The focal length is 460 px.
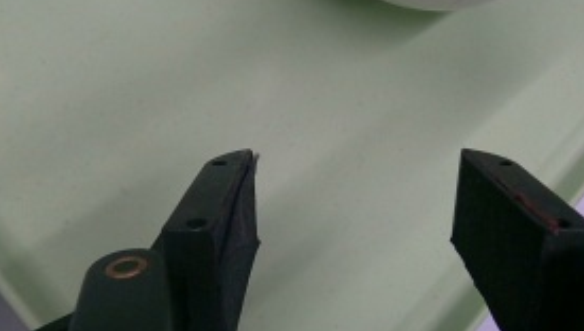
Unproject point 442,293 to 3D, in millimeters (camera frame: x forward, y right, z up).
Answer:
(160, 54, -45)

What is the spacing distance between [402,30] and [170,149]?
106 millimetres

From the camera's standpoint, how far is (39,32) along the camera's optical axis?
0.15m

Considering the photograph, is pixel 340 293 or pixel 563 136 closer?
pixel 340 293

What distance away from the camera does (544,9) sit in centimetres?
21.2

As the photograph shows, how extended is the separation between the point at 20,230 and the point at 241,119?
0.07m

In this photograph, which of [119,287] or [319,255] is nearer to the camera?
[119,287]

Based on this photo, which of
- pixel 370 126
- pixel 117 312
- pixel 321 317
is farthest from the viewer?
pixel 370 126

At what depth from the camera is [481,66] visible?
7.64 inches

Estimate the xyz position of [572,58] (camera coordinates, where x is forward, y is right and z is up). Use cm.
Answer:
(20.8, 13.1, 5.0)

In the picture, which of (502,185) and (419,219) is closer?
(502,185)

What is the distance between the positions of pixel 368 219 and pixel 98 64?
4.15 inches

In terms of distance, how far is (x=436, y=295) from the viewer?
0.16 meters

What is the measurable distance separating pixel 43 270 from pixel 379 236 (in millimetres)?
105

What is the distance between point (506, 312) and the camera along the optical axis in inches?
3.21

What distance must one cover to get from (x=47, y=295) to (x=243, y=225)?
0.246 ft

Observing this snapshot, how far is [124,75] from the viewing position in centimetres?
15.7

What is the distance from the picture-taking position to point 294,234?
15.4 centimetres

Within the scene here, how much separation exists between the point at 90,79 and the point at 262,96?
0.06 m

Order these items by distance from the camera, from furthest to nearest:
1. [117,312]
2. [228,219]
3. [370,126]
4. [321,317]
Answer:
1. [370,126]
2. [321,317]
3. [228,219]
4. [117,312]

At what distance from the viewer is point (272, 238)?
0.500 feet

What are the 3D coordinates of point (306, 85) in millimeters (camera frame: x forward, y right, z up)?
(172, 6, 30)

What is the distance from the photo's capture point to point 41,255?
13.6 cm
